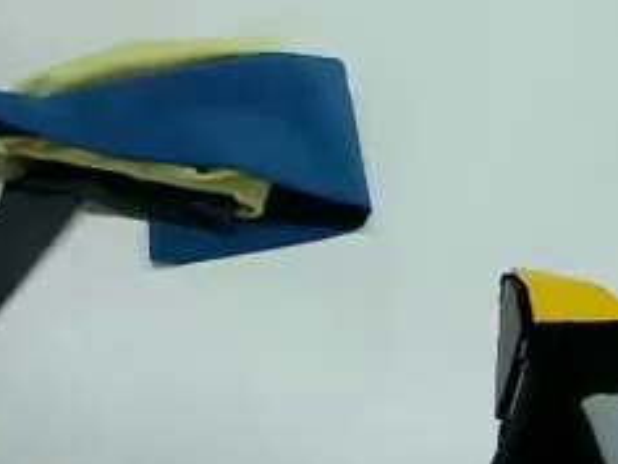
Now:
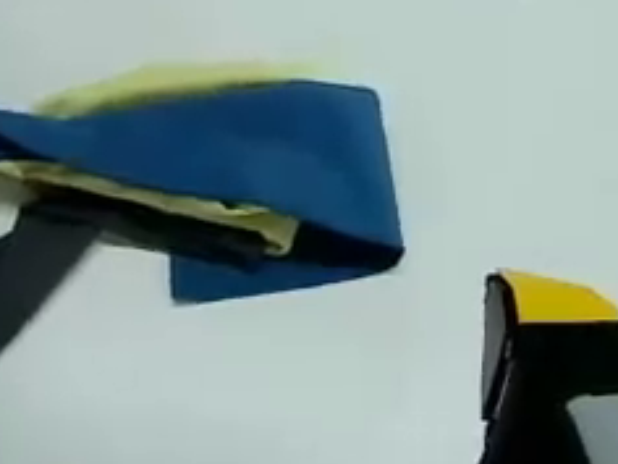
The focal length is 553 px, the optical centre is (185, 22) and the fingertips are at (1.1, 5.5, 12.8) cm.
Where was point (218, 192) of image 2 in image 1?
[192, 159]
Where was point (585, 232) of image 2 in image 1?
[554, 195]
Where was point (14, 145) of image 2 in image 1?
out of view
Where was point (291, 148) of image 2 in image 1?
[261, 115]
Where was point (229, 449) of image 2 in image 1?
[210, 405]
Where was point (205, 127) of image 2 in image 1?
[179, 99]
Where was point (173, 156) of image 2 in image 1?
[149, 127]
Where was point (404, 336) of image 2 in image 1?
[378, 296]
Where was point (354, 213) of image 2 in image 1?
[323, 175]
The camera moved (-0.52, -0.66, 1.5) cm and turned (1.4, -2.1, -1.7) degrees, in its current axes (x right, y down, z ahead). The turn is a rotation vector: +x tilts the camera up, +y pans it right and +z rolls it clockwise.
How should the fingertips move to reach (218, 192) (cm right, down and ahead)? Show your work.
In image 1: (192, 159)
Lens distortion: too large to triangulate
Depth ≈ 28.3 cm
Right of the camera ≈ 1.8 cm
Down from the camera ≈ 9.0 cm
From the fingertips = (right, down, depth) - fingertips = (1.8, 9.0, 28.3) - (1.1, 5.5, 12.8) = (0.7, 3.5, 15.5) cm
Between the fingers? no
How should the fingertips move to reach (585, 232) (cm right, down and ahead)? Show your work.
In image 1: (554, 195)
Lens distortion: too large to triangulate
Depth ≈ 23.9 cm
Right of the camera ≈ 22.9 cm
Down from the camera ≈ 12.0 cm
From the fingertips = (right, down, depth) - fingertips = (22.9, 12.0, 23.9) - (1.1, 5.5, 12.8) = (21.8, 6.5, 11.1) cm
Between the fingers? no
